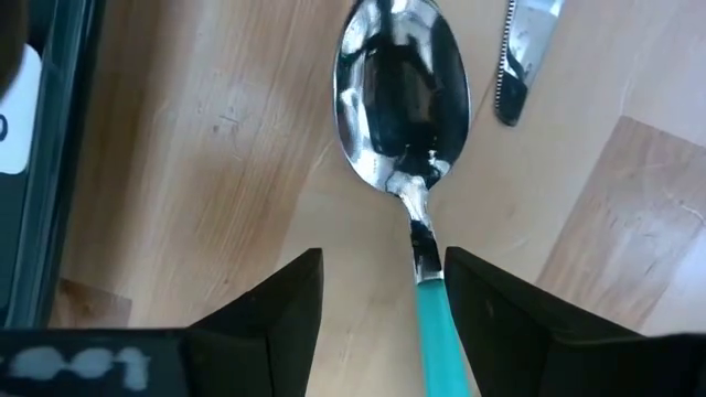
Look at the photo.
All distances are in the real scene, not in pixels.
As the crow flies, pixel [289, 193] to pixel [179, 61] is 5.4 centimeters.
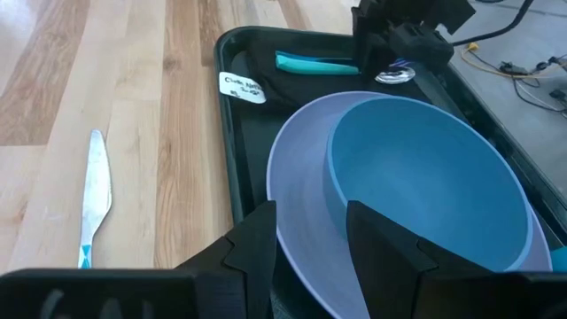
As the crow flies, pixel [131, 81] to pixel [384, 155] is 26.8 centimeters.
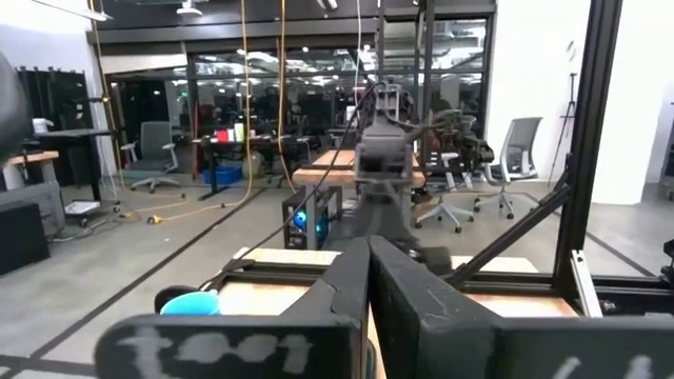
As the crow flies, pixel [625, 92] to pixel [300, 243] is 353.3 centimeters.
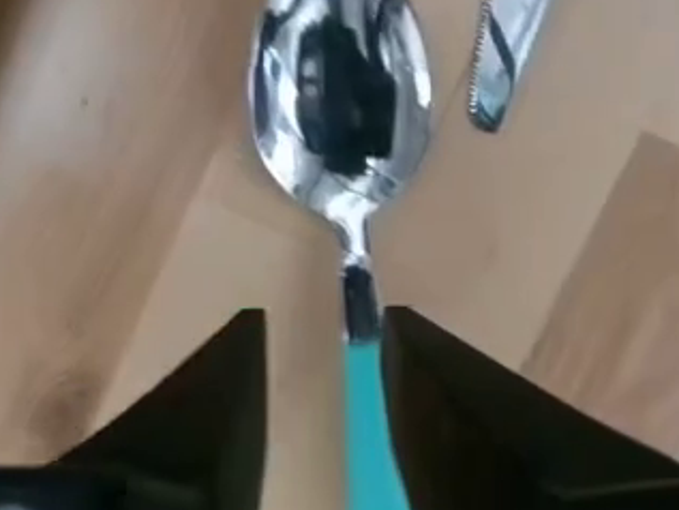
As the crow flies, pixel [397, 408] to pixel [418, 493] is 1.1 centimeters.
